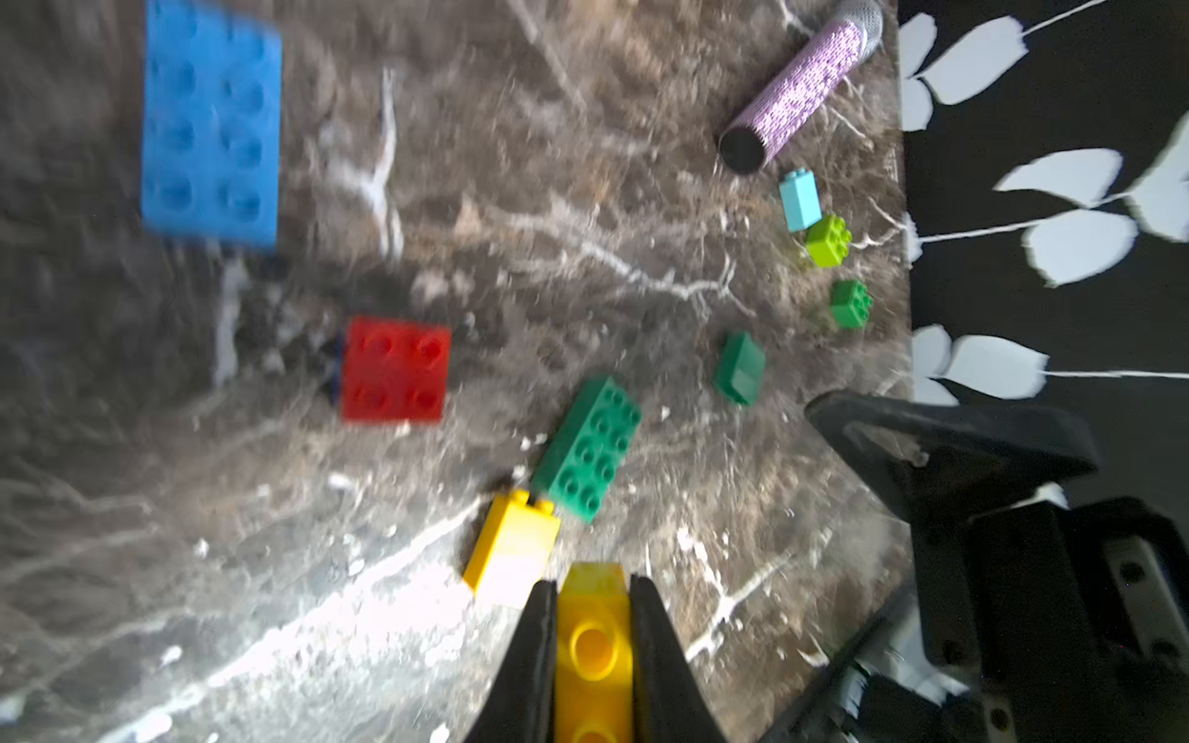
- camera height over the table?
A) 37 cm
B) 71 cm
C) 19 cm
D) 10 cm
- C
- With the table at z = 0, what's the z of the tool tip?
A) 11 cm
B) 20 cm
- A
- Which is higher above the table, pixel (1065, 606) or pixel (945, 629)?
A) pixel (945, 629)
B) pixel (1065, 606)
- B
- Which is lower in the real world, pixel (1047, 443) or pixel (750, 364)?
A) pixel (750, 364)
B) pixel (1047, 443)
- A
